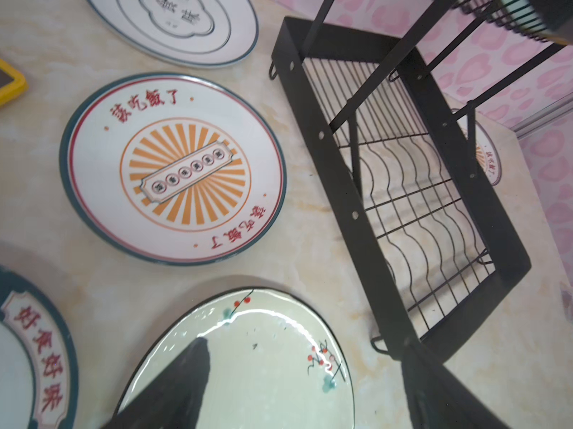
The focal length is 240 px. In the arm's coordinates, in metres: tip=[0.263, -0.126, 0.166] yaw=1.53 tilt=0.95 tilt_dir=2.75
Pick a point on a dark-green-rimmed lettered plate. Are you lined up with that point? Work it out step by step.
Dark-green-rimmed lettered plate: at (38, 334)
Where the gripper would land, going straight down: (229, 338)
Error right in the image: about -0.130 m
Error up in the image: about 0.006 m
Image right, in the arm's axes = (cos(yaw), sin(yaw)) = (cos(1.53), sin(1.53)) = (0.041, 0.999)
Image up, in the arm's axes = (-sin(yaw), cos(yaw)) = (-0.999, 0.041)
Move = error right * image right + error up * image up = -0.130 * (0.041, 0.999) + 0.006 * (-0.999, 0.041) = (-0.011, -0.130) m
New position = tip + move = (0.263, -0.126) + (-0.011, -0.130) = (0.252, -0.256) m
Distance to move = sqrt((-0.011)^2 + (-0.130)^2) = 0.130 m
Lined up (within 0.02 m)? 0.130 >= 0.02, so no
